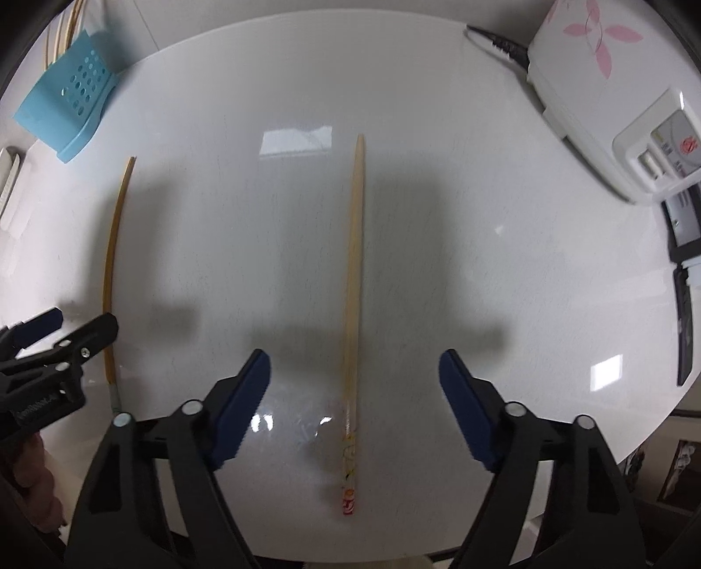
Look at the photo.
> How far into the scene is point (215,283), counting from the camera? (Unit: cm) No need to be exact.
14
> Estimate the camera's range to point (143,225). (Unit: cm) No need to be exact.
14
> I'd like to know the distance between point (492,215) and point (215,283). (Unit: cm) No need to be exact.
18
> How far is point (396,194) from where the picture was taken? (Unit: cm) No need to be exact.
15
> Work out how far point (157,386) is from the camera's viewpoint. (Unit: cm) No need to be exact.
13
> How much distance lies between point (143,225) and point (377,261), point to point? (Unit: cm) No need to be exact.
17
